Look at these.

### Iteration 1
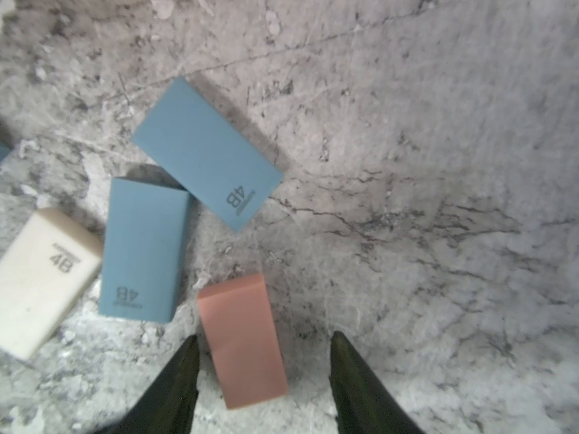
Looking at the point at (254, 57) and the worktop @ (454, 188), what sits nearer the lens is the point at (254, 57).
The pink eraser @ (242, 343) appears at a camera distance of 9 cm.
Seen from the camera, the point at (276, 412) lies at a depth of 11 cm.

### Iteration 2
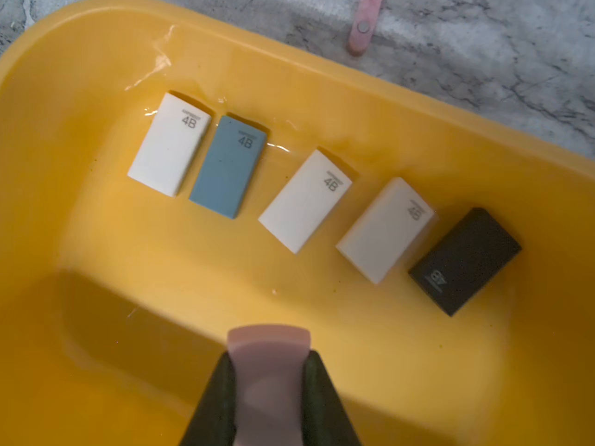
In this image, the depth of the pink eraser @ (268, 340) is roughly 9 cm.
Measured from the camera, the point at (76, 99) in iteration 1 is 7 cm away.
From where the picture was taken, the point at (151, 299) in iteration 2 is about 16 cm away.
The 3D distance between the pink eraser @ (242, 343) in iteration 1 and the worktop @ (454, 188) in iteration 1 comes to 10 cm.
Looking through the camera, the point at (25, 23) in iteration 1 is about 7 cm away.
